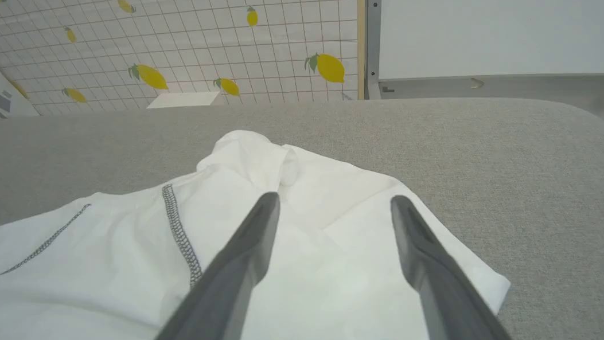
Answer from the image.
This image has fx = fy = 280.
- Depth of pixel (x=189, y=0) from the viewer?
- approx. 79.1 cm
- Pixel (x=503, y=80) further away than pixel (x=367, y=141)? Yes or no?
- yes
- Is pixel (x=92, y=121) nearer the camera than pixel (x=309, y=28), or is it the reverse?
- pixel (x=92, y=121)
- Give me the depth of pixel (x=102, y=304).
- approx. 18.4 cm
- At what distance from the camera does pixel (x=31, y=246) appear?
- approx. 23.9 cm
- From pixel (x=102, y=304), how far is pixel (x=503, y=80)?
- approx. 127.4 cm
